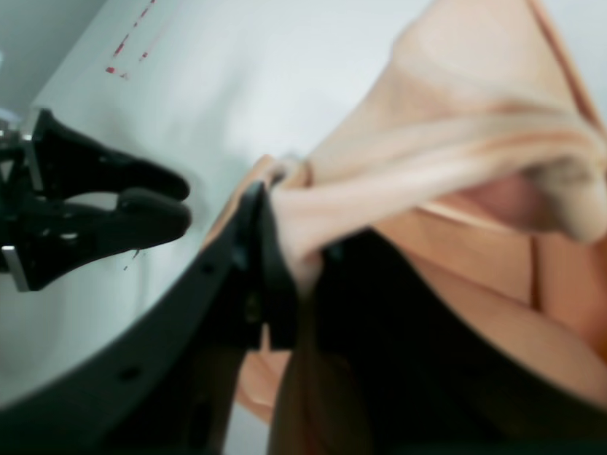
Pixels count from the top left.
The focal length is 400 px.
(1) Could you estimate how far the worktop @ (x=240, y=56) is from the camera in metres?
Solution: roughly 0.449 m
(2) Now find how far the worktop @ (x=240, y=56) is from point (x=170, y=150). I need it in metres.
Solution: roughly 0.132 m
(3) Distance of point (x=68, y=33) from the lens in metres?
Solution: roughly 0.675 m
(4) Give the depth of point (x=66, y=324) relative to the camera. I need it in metres.
Solution: roughly 0.385 m
